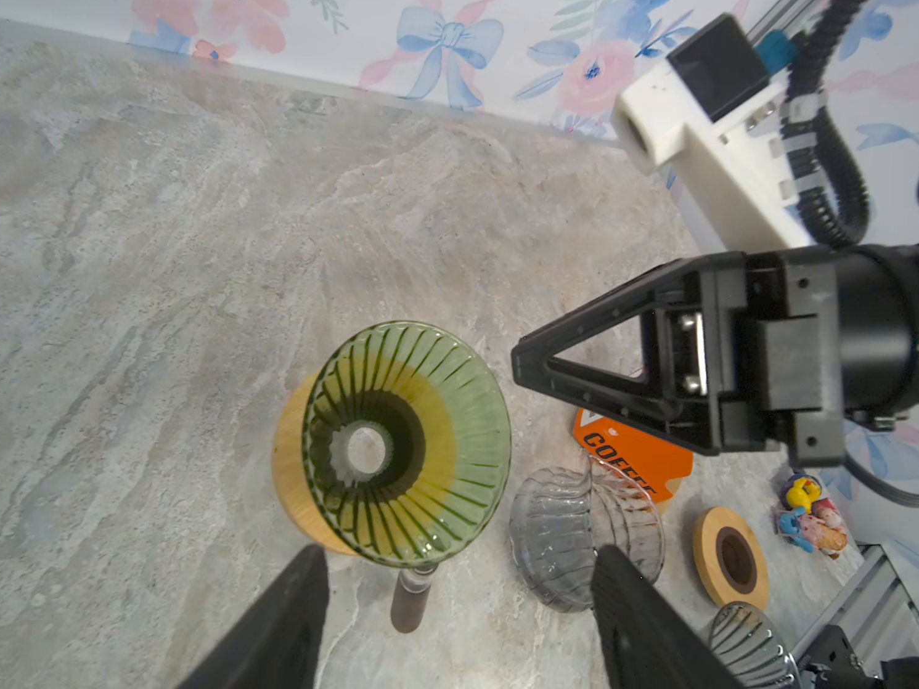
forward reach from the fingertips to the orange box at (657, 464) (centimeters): 24
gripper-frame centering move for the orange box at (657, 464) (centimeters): right 19 / down 20
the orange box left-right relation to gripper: right
